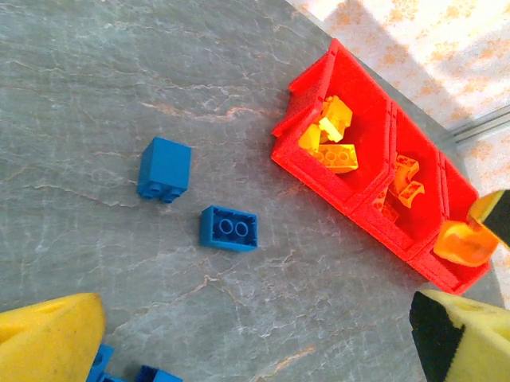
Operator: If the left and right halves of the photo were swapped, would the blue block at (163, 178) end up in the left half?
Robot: no
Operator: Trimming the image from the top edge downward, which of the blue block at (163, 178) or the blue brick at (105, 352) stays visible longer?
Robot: the blue brick
